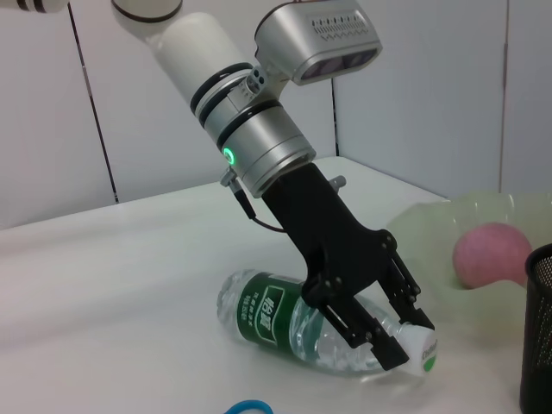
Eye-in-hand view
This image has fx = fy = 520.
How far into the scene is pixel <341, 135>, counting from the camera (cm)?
The camera is 95.6 centimeters from pixel <341, 135>.
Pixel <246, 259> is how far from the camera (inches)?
Estimated at 23.9 inches.
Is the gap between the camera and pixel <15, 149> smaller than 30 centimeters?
no
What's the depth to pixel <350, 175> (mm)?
Maybe 863 millimeters.
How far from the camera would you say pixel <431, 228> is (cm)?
The camera is 54.7 centimeters from pixel <431, 228>.
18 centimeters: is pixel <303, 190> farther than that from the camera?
yes
